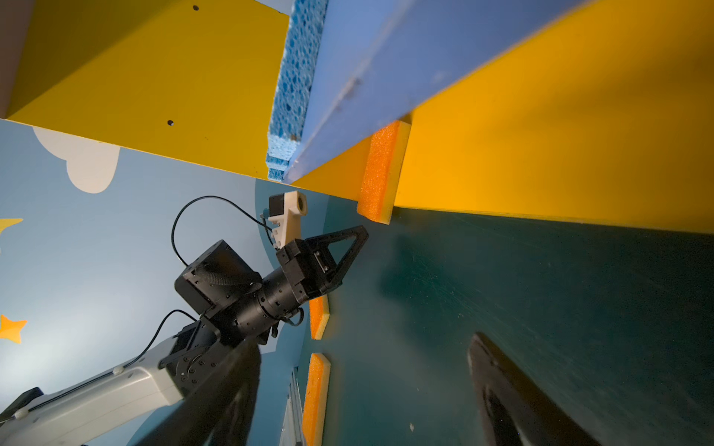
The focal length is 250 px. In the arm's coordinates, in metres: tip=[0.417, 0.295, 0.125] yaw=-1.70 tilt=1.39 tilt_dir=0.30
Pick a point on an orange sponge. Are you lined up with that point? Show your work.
Orange sponge: pixel (388, 147)
Where the gripper would land, going straight down: (551, 362)
Offset right in the picture: about -0.076 m
Offset up in the picture: about 0.218 m
Picture right, in the arm's axes = (cos(yaw), sin(yaw)) = (cos(-1.70), sin(-1.70)) = (-0.129, -0.992)
Picture up, in the arm's axes = (-sin(yaw), cos(yaw)) = (0.992, -0.129)
Move = offset right * picture right + offset up * picture up = -0.076 * (-0.129, -0.992) + 0.218 * (0.992, -0.129) = (0.226, 0.047) m
New position = tip + move = (0.417, 0.295) + (0.226, 0.047) = (0.643, 0.342) m
Distance to move = sqrt(0.226^2 + 0.047^2) = 0.231 m
Lined up (within 0.02 m)? 0.231 >= 0.02, so no
